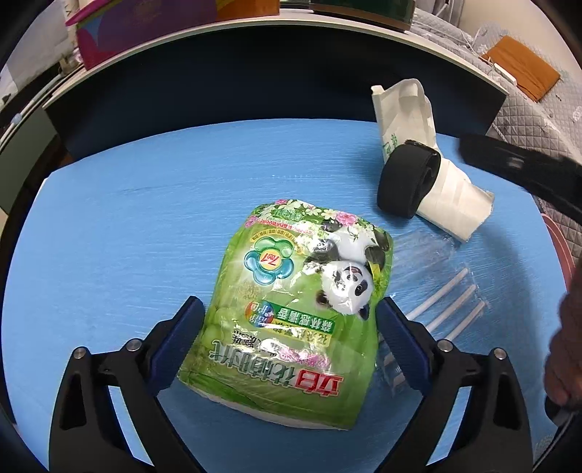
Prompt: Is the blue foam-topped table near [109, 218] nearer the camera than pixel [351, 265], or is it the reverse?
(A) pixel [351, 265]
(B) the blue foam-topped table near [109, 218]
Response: A

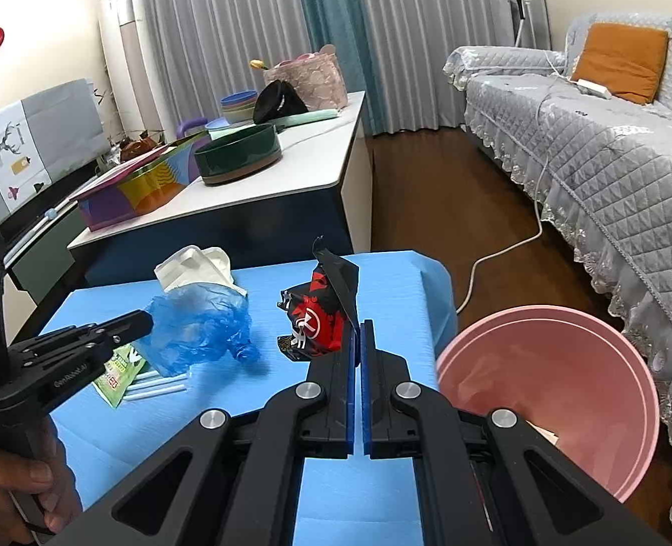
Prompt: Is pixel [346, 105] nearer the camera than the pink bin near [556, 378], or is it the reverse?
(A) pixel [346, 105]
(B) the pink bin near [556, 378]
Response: B

